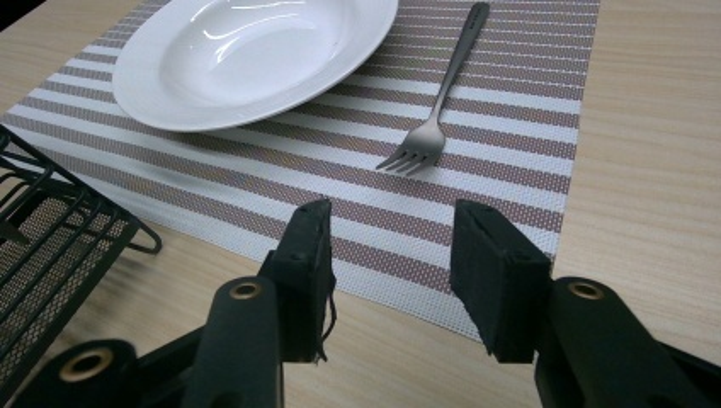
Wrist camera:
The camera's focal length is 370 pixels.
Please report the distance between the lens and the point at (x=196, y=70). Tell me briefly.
The point at (x=196, y=70) appears at a camera distance of 0.290 meters.
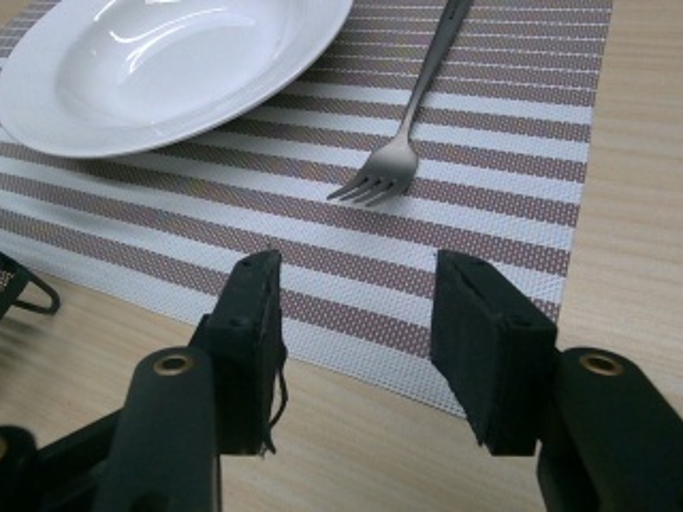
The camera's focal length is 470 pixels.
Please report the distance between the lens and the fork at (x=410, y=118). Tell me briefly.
The fork at (x=410, y=118) appears at a camera distance of 0.222 meters.
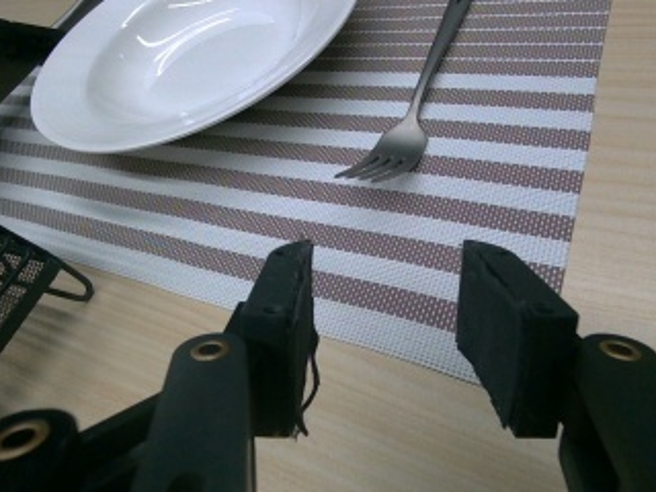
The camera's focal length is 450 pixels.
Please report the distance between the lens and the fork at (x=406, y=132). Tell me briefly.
The fork at (x=406, y=132) appears at a camera distance of 0.209 meters.
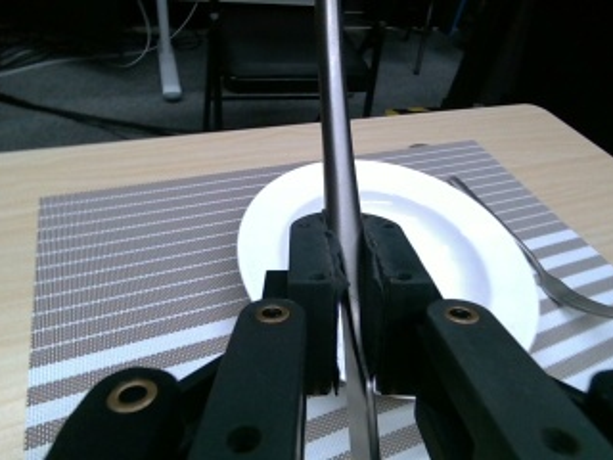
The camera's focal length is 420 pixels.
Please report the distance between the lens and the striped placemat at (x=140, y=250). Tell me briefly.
The striped placemat at (x=140, y=250) appears at a camera distance of 0.307 meters.
